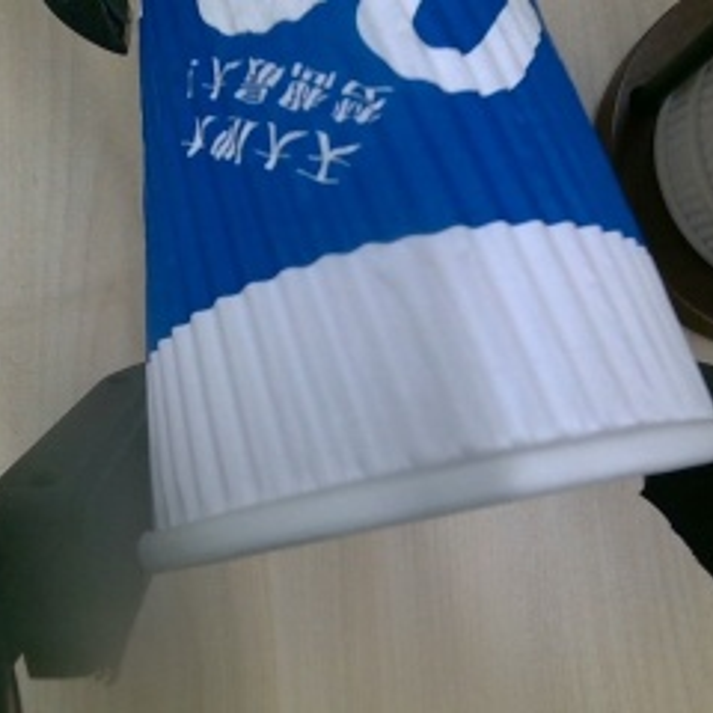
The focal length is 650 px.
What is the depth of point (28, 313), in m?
0.17
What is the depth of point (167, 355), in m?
0.06
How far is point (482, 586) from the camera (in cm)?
17.9
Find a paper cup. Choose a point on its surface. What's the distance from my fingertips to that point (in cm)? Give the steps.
Where the fingertips would meet: pixel (409, 393), depth ~ 11.2 cm
Paper cup: pixel (423, 363), depth ~ 5.2 cm
Ahead = object depth - fingertip depth = 5.2 - 11.2 = -6.0 cm
Right of the fingertips ~ -0.4 cm
Down from the fingertips ~ -0.6 cm
Straight-line distance = sqrt(ahead**2 + right**2 + down**2) = sqrt((-6.0)**2 + (-0.4)**2 + (-0.6)**2) = 6.0 cm
